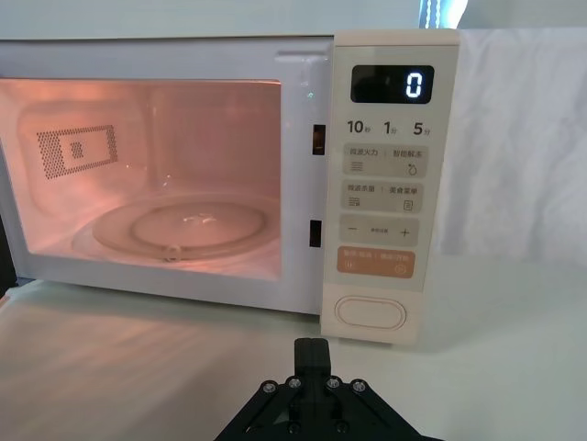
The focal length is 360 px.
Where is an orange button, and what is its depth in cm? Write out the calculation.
Location: (355, 261)
Endpoints: (338, 258), (413, 265)
Apparent size = √((413 - 338)² + (265 - 258)²) = 75 px
True size ≈ 5.8 cm
Depth = focal length · true size / apparent size = 360 · 5.8 / 75 = 27.8 cm
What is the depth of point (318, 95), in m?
0.247
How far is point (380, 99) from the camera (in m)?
0.240
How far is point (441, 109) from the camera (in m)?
0.235
